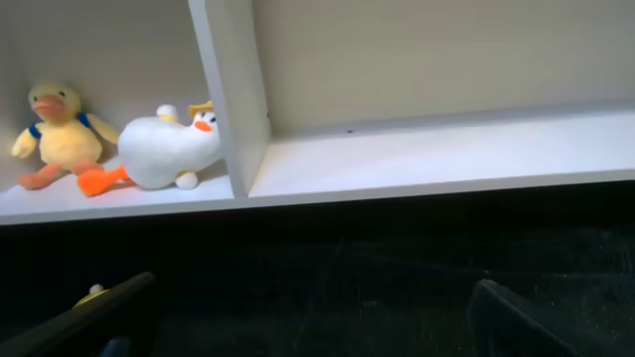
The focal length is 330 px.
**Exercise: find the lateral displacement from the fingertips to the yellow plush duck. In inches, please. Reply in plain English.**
The side offset from the fingertips to the yellow plush duck works out to 12.2in left.

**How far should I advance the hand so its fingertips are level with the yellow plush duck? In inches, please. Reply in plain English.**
Ignoring sideways offset, the yellow plush duck is ahead of the fingertips along the gripper's pointing direction by 11.7in.

